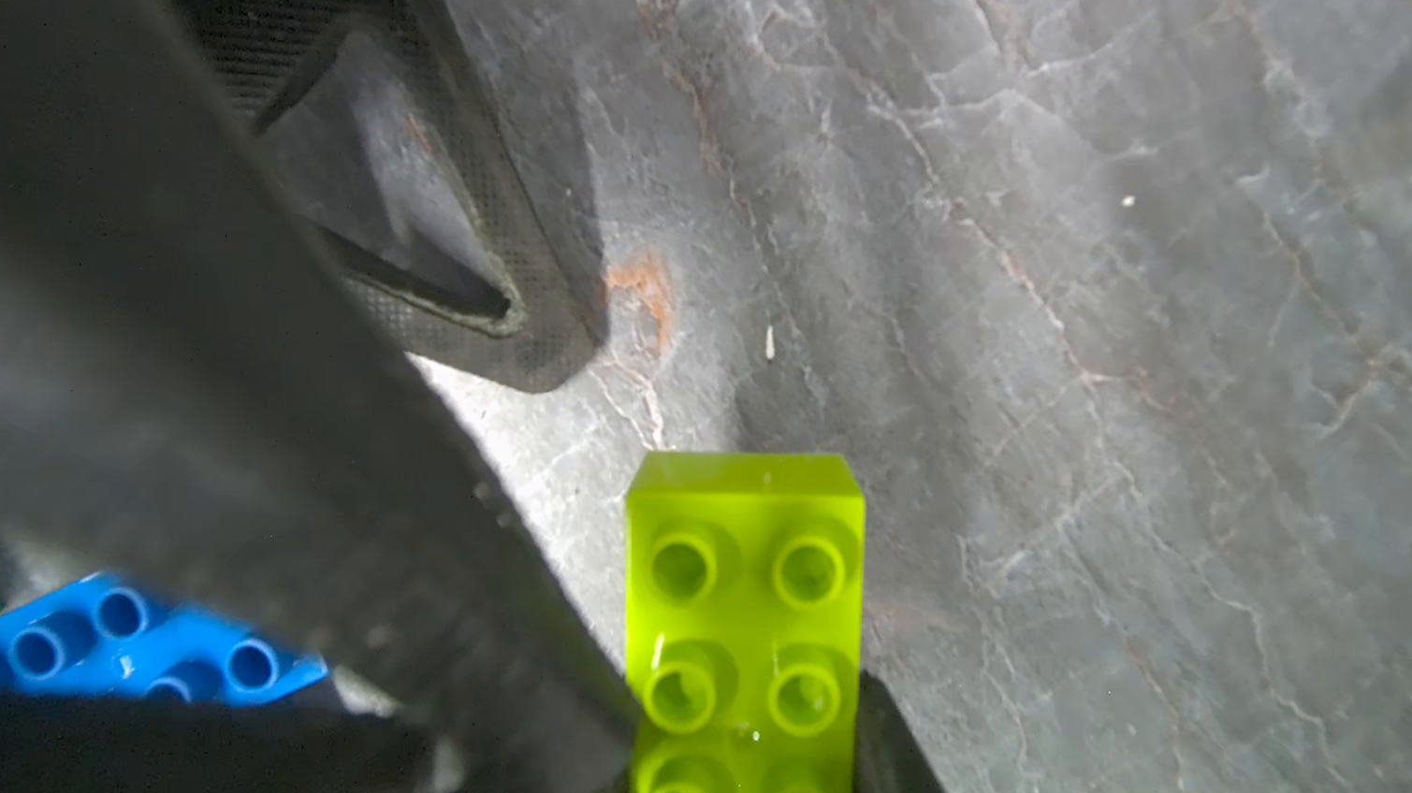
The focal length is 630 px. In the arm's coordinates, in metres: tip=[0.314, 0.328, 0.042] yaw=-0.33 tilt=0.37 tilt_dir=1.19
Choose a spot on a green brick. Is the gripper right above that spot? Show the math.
Green brick: at (740, 527)
Going straight down, the gripper lands at: (745, 713)
Offset right in the picture: about -0.001 m
Offset up in the picture: about 0.030 m
Picture right, in the arm's axes = (cos(yaw), sin(yaw)) = (cos(-0.33), sin(-0.33)) = (0.946, -0.324)
Picture up, in the arm's axes = (-sin(yaw), cos(yaw)) = (0.324, 0.946)
Move = offset right * picture right + offset up * picture up = -0.001 * (0.946, -0.324) + 0.030 * (0.324, 0.946) = (0.009, 0.029) m
Goal = tip + move = (0.314, 0.328) + (0.009, 0.029) = (0.323, 0.357) m
Distance to move = sqrt(0.009^2 + 0.029^2) = 0.030 m
Lined up (within 0.02 m)? 0.030 >= 0.02, so no
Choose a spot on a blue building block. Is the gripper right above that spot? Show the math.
Blue building block: at (92, 641)
Going straight down, the gripper lands at: (745, 713)
Offset right in the picture: about -0.113 m
Offset up in the picture: about 0.002 m
Picture right, in the arm's axes = (cos(yaw), sin(yaw)) = (cos(-0.33), sin(-0.33)) = (0.946, -0.324)
Picture up, in the arm's axes = (-sin(yaw), cos(yaw)) = (0.324, 0.946)
Move = offset right * picture right + offset up * picture up = -0.113 * (0.946, -0.324) + 0.002 * (0.324, 0.946) = (-0.106, 0.039) m
Goal = tip + move = (0.314, 0.328) + (-0.106, 0.039) = (0.208, 0.367) m
Distance to move = sqrt((-0.106)^2 + 0.039^2) = 0.113 m
Lined up (within 0.02 m)? 0.113 >= 0.02, so no
